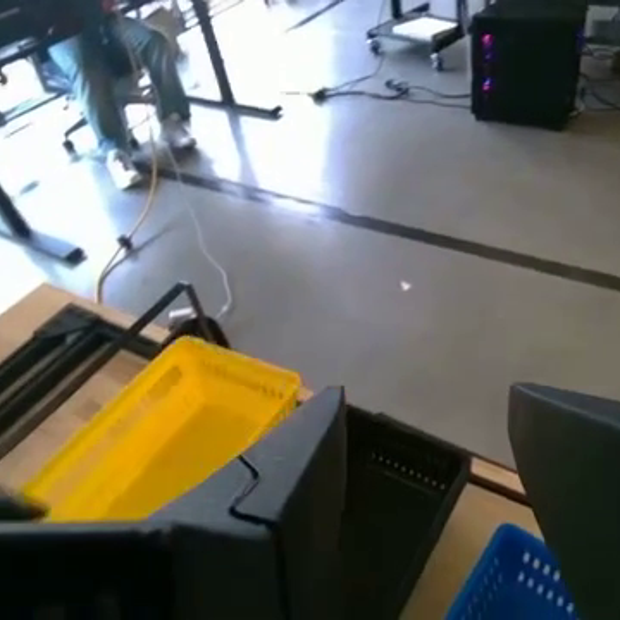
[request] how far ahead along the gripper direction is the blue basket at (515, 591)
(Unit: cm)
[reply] 20.0 centimetres.
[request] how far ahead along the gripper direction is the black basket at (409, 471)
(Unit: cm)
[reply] 27.7 centimetres.
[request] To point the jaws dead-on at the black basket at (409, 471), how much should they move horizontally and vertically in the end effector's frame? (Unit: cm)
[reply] 1.1 centimetres right, 22.0 centimetres down.
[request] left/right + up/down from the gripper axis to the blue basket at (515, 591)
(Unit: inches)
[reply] 3.3 inches right, 10.4 inches down.
